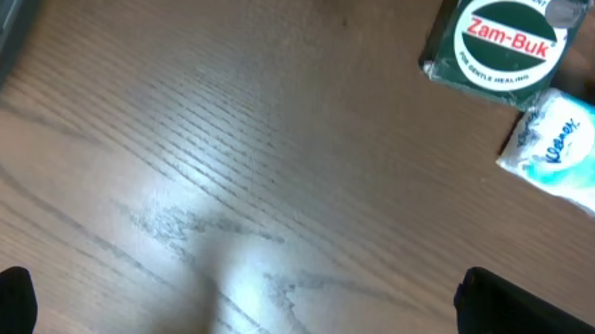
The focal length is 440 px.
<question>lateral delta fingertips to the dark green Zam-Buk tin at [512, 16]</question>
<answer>right 14.2 centimeters</answer>
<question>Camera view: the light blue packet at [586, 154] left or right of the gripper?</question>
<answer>right</answer>
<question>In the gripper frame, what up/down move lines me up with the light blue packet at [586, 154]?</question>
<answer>down 3.7 centimeters</answer>
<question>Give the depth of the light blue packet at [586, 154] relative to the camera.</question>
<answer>approximately 23.3 centimeters</answer>
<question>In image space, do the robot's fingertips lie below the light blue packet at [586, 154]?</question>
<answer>yes</answer>
